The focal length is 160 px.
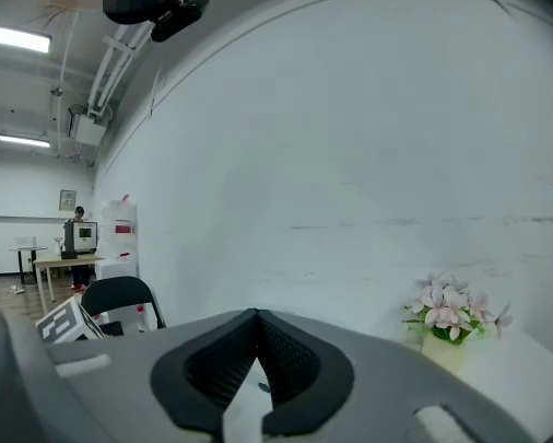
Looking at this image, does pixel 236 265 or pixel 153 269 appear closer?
pixel 236 265

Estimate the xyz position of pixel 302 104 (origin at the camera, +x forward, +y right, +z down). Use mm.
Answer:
(483, 89, -378)

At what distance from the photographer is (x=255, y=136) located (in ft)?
1.820

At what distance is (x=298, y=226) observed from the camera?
1.547 ft

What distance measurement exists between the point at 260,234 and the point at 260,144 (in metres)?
0.304

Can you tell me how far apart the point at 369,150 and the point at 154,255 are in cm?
114.5

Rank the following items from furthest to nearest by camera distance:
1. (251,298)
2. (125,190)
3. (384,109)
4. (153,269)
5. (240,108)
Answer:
(125,190) > (153,269) > (240,108) > (251,298) > (384,109)

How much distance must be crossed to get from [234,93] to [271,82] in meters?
0.184

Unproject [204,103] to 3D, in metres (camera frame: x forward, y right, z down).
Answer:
(0.707, -0.348, -0.608)

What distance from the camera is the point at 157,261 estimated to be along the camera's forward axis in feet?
2.684

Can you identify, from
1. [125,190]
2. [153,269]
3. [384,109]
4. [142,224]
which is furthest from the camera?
[125,190]

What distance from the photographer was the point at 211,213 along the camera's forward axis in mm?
627

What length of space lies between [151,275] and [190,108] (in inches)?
40.67

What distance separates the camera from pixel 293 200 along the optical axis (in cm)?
48.2

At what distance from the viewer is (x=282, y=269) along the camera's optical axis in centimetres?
48.4

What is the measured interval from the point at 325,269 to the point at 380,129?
40.3cm

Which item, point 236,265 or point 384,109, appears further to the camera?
point 236,265

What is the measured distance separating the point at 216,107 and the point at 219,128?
131 mm

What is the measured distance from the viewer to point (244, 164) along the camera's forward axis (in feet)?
1.865

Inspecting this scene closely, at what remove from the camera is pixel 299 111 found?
48.6cm

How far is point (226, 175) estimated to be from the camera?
1.979ft

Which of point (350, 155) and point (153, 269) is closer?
point (350, 155)

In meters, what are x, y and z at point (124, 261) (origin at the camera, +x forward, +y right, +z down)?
(0.891, -1.089, 0.279)
